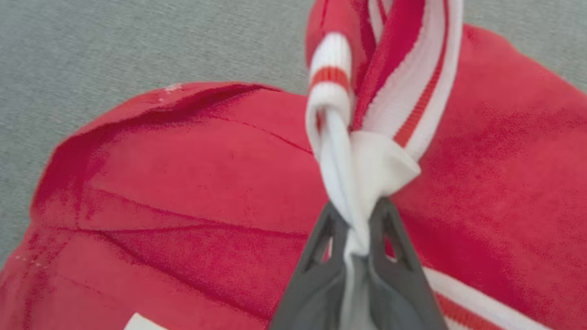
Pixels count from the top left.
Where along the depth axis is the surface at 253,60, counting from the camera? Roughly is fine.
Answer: 24cm
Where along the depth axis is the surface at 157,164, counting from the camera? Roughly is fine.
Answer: 20cm
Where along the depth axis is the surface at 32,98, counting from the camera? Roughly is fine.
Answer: 25cm
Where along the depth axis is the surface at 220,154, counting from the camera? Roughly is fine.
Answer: 20cm
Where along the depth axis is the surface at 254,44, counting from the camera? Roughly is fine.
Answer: 24cm
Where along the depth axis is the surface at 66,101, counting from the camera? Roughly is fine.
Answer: 24cm
